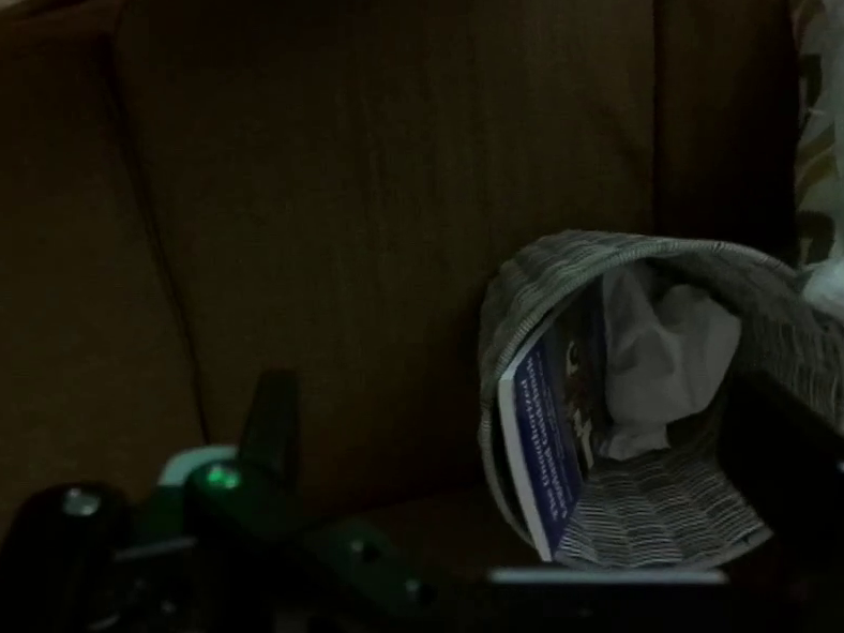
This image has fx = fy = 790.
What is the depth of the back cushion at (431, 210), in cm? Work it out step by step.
True size ≈ 51.2 cm
Edge pixels: (168, 260), (650, 170)
Size in the image = √((650 - 168)² + (260 - 170)²) = 490 px
Distance = focal length · true size / size in the image = 790 · 51.2 / 490 = 82.5 cm
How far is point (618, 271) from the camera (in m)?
0.725
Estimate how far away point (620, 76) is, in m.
0.779
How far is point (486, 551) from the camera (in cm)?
76.7
